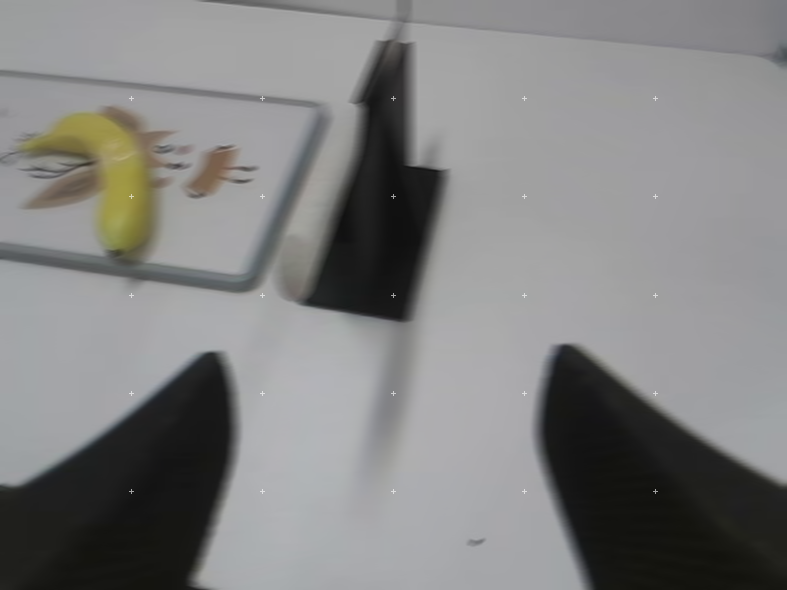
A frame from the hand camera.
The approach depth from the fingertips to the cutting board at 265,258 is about 31.9 cm.
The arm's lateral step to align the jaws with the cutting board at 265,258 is 8.8 cm to the left.
